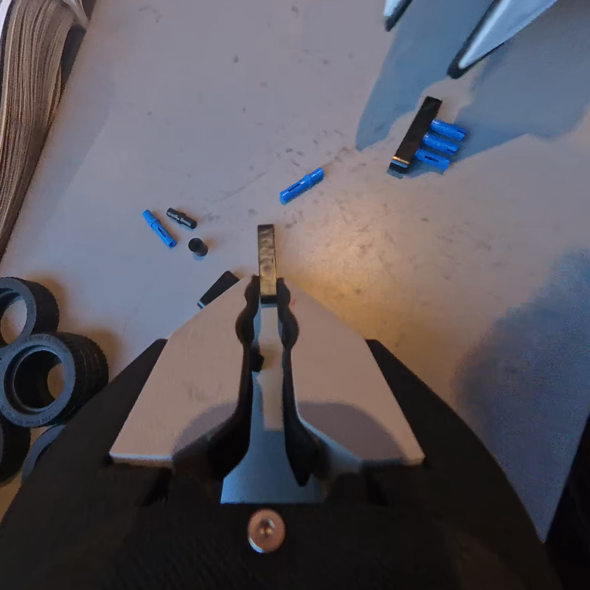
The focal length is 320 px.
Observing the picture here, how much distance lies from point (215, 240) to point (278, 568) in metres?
0.142

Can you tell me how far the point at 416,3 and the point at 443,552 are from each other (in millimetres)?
235

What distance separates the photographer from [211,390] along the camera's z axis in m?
0.076

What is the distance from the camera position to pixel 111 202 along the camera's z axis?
0.561 ft

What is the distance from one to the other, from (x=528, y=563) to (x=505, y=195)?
0.149 m

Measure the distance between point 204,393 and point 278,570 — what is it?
40 millimetres

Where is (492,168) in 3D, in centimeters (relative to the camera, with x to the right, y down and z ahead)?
(9.1, -5.8, 15.9)

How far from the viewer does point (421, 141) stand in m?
0.159

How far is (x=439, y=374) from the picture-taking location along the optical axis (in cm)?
14.3

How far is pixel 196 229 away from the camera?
0.164 m

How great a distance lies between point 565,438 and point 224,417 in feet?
0.469

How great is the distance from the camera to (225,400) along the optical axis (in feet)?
0.241

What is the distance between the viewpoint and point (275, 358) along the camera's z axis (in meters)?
0.149

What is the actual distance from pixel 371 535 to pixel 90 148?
222 mm

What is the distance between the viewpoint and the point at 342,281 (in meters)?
0.154

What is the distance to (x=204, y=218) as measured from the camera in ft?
0.542

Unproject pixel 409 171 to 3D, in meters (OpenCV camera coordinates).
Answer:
(0.054, -0.059, 0.162)

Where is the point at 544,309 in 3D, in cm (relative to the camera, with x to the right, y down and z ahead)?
(10.5, 0.7, 14.5)
